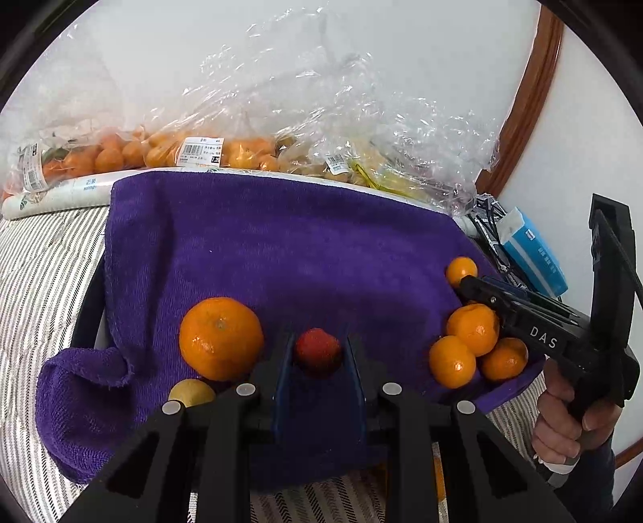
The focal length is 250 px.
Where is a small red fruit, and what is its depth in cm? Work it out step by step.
Pixel: (318, 351)
Endpoints: (297, 339), (338, 365)
Size in the image = sqrt((338 - 297)^2 + (365 - 339)^2) = 49 px
Actual size: about 2.3 cm
Distance from the camera = focal length * actual size / size in the image = 250 * 2.3 / 49 = 11.7 cm
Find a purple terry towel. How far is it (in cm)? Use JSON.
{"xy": [338, 260], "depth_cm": 19.9}
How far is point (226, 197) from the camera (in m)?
0.185
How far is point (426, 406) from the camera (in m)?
0.071
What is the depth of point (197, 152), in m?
0.218
